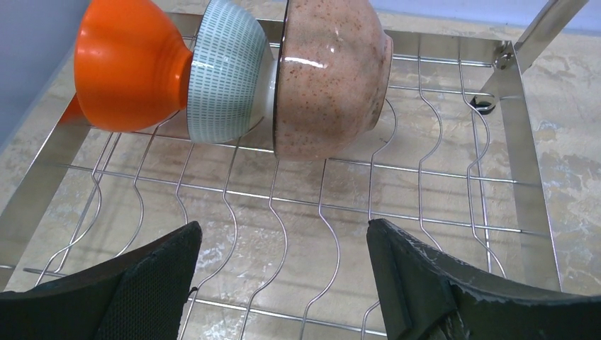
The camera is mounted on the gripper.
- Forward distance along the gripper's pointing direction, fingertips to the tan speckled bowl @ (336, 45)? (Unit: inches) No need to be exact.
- 3 inches
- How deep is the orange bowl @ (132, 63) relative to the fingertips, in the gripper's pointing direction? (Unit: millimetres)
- 117 millimetres
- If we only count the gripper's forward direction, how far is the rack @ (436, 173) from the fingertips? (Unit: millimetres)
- 115 millimetres
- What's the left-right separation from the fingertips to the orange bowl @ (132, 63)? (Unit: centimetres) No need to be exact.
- Left 11 centimetres
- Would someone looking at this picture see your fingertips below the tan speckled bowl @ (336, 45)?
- Yes
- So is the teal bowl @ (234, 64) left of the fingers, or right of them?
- Left
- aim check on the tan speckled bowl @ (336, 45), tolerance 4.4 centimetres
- No
